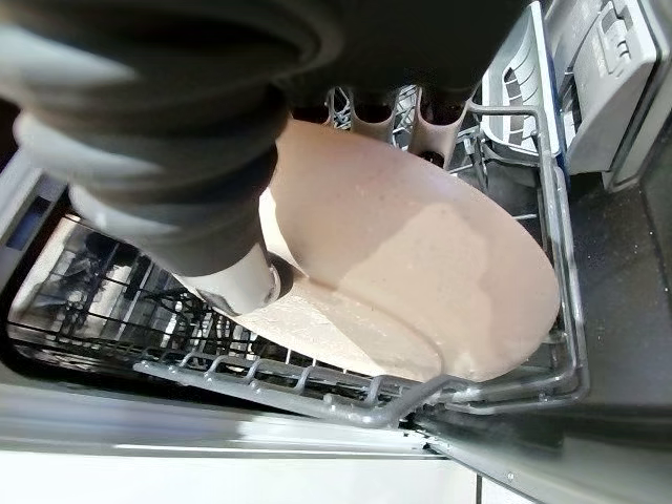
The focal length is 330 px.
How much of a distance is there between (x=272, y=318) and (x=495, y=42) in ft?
0.435

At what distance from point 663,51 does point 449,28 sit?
0.194 m

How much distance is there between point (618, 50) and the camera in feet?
0.624

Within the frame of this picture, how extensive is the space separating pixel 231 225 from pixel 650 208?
0.277 m

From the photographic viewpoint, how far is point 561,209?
6.64 inches

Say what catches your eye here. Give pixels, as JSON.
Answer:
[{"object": "dishwasher rack", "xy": [462, 390]}]

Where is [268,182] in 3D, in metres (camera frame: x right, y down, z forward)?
(-0.010, -0.016, 0.063)

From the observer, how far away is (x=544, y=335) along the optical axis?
125 mm

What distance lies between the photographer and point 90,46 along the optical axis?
0.036 m

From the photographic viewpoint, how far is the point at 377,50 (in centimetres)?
6.5

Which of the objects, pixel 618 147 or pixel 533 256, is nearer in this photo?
pixel 533 256

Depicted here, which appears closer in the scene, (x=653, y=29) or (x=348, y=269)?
(x=348, y=269)

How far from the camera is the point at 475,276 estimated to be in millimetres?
102

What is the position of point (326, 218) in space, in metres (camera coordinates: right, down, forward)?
(0.002, -0.014, 0.097)

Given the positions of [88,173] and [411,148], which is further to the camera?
[411,148]

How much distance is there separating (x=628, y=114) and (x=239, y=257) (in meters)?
0.260

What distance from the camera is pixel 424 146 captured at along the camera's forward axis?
116mm

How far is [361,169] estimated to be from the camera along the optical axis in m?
0.091
